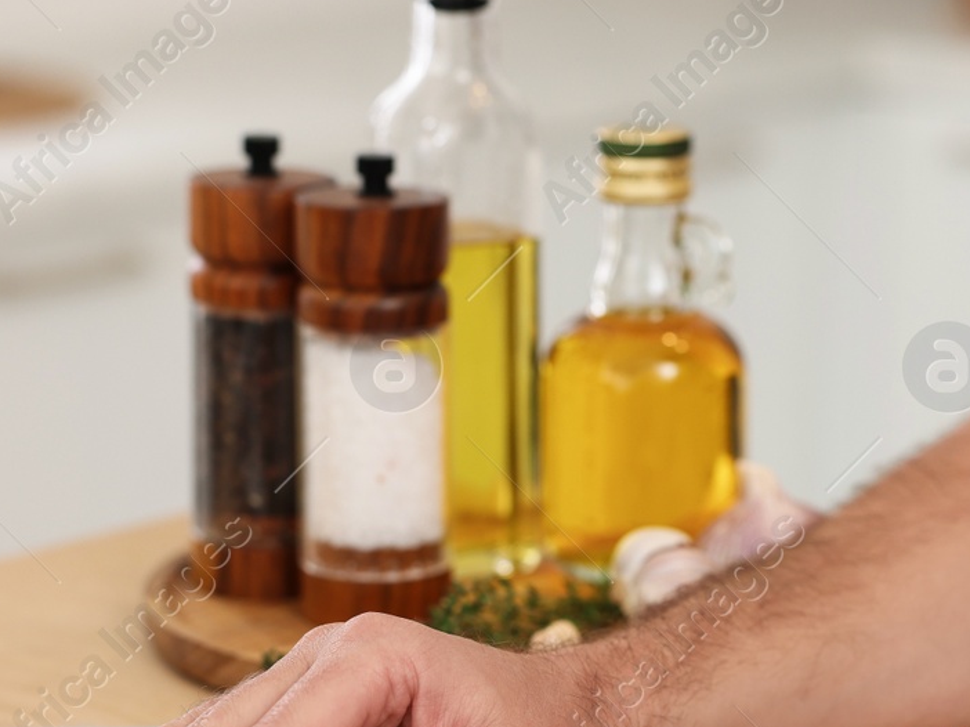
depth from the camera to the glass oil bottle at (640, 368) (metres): 1.39
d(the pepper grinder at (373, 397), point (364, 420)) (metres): 0.01
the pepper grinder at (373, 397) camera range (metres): 1.31
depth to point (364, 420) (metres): 1.31
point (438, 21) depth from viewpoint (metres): 1.42
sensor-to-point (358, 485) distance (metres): 1.32
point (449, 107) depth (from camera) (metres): 1.43
